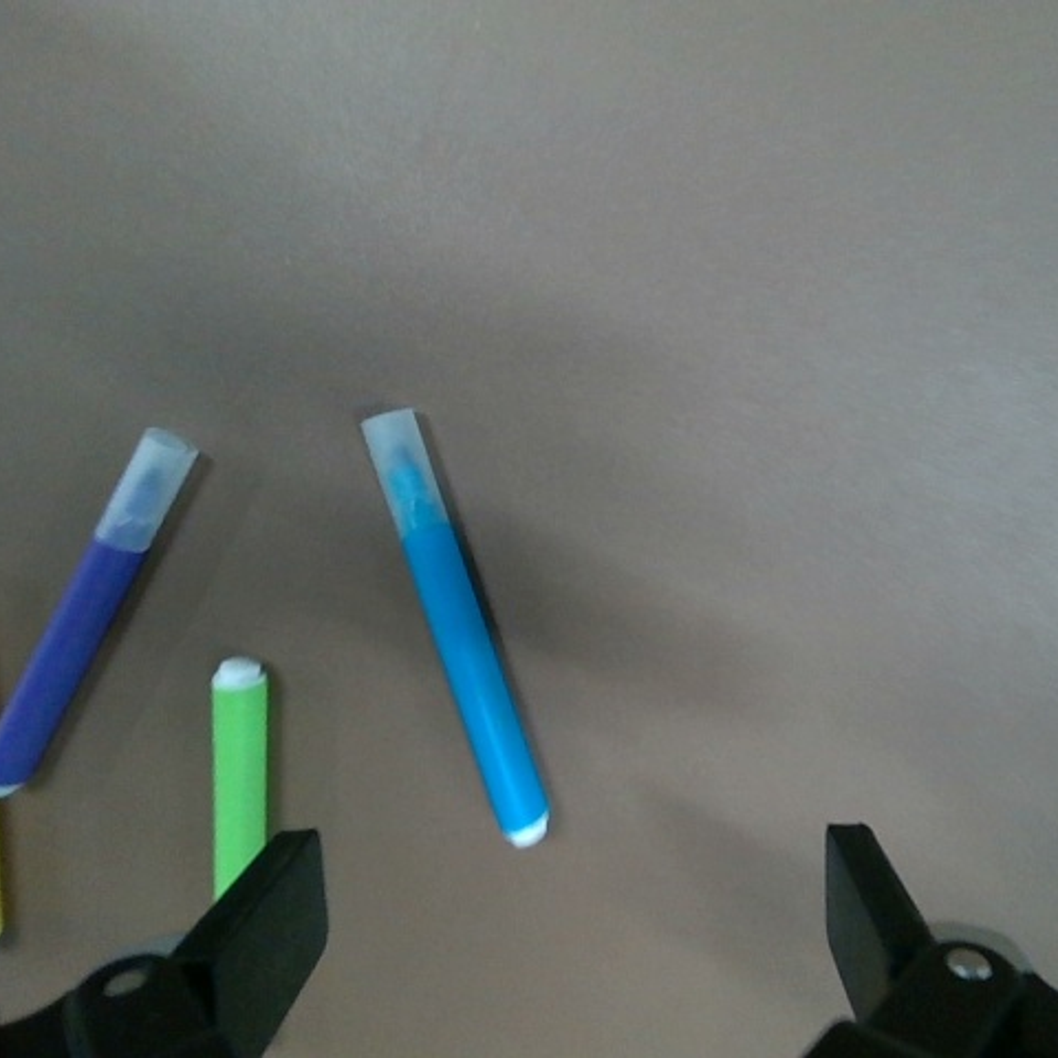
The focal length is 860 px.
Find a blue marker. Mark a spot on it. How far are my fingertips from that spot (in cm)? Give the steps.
Where the fingertips would meet: pixel (575, 843), depth ~ 16.4 cm
Blue marker: pixel (393, 435), depth ~ 23.9 cm
Ahead = object depth - fingertip depth = 23.9 - 16.4 = 7.5 cm
Right of the fingertips ~ -5.6 cm
Down from the fingertips ~ -8.7 cm
Straight-line distance = sqrt(ahead**2 + right**2 + down**2) = sqrt(7.5**2 + (-5.6)**2 + (-8.7)**2) = 12.8 cm
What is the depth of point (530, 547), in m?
0.25
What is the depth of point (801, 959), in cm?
26.0
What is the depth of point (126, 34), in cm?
23.7
